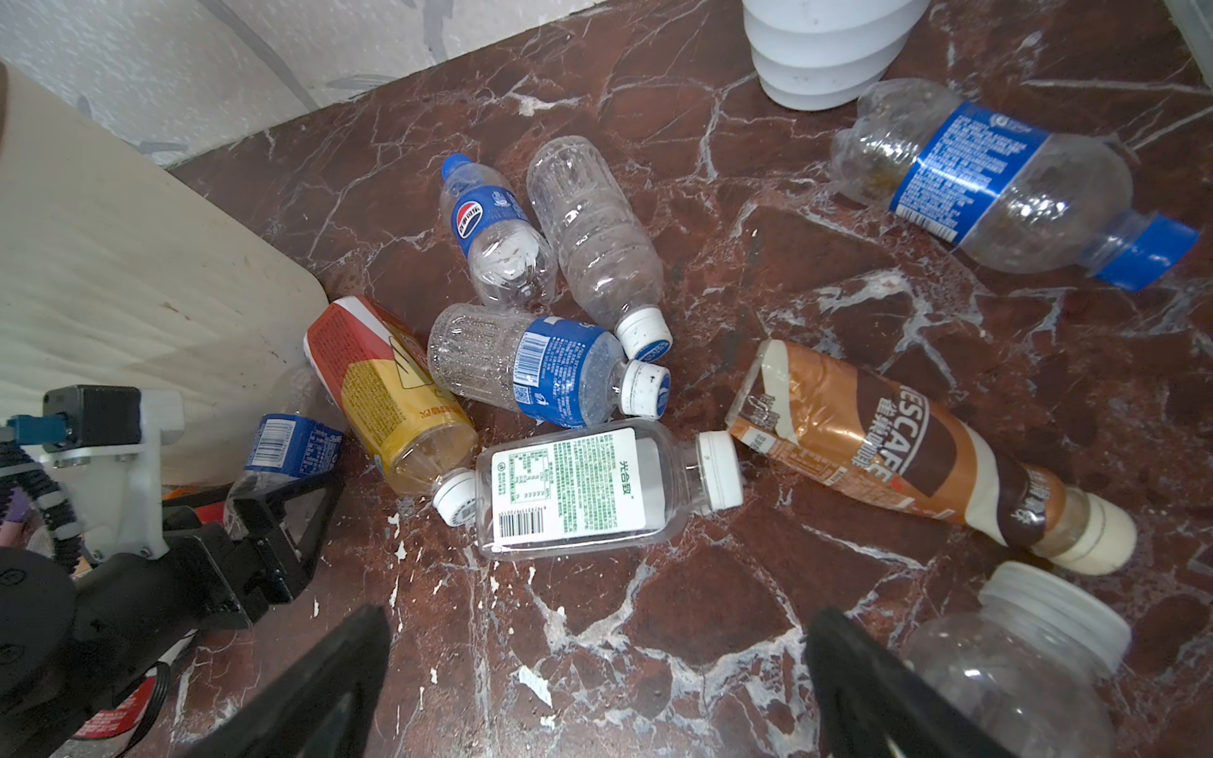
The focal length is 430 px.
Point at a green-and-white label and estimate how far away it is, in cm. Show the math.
Position in the image: (566, 487)
Edge pixels: (492, 496), (639, 478)
Span in the image = sqrt((639 - 492)^2 + (496 - 478)^2) = 148 px
Actual span ≈ 9.1 cm
Depth = focal length * actual span / span in the image = 430 * 9.1 / 148 = 26.4 cm
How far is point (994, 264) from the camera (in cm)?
23.3
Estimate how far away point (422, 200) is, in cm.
42.5
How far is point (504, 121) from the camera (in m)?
0.420
